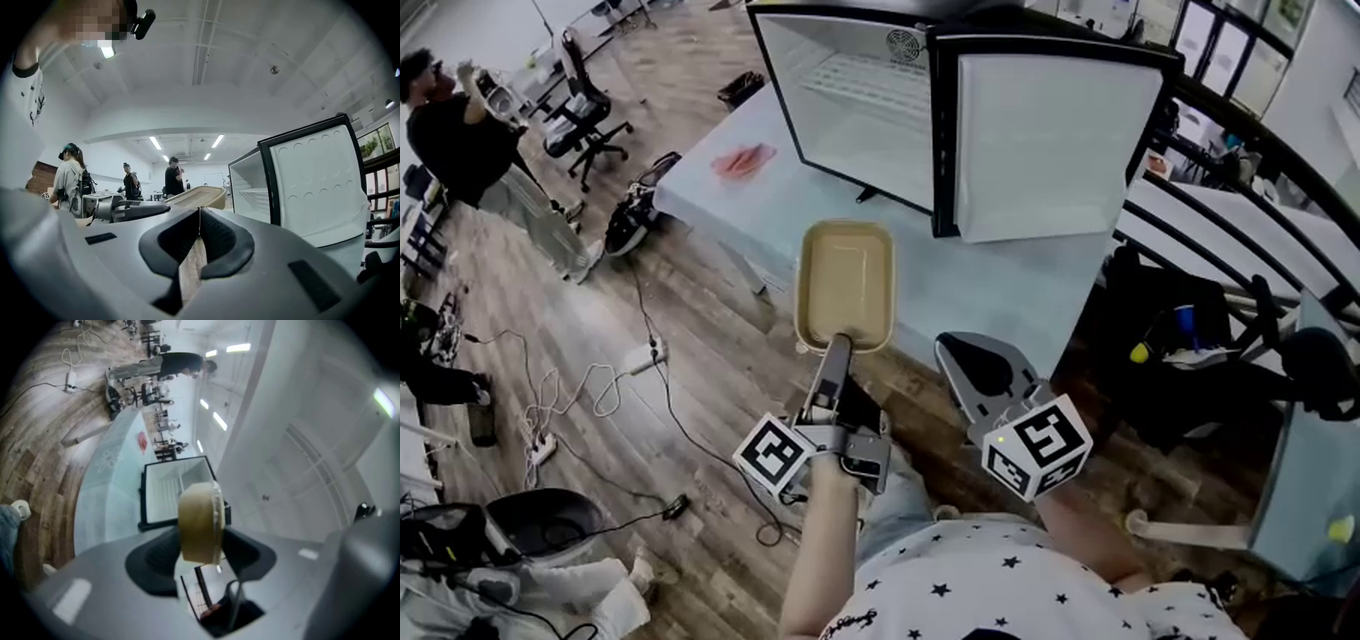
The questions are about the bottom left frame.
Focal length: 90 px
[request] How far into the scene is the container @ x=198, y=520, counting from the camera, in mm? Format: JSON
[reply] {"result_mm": 99}
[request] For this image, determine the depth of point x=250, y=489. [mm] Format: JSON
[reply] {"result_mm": 3214}
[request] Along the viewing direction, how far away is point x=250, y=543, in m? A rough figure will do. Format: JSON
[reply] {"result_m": 0.06}
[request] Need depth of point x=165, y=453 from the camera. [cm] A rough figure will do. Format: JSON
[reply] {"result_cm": 165}
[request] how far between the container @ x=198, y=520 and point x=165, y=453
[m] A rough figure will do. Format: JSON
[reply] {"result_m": 1.77}
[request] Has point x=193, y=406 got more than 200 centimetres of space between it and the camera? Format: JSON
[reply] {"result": true}
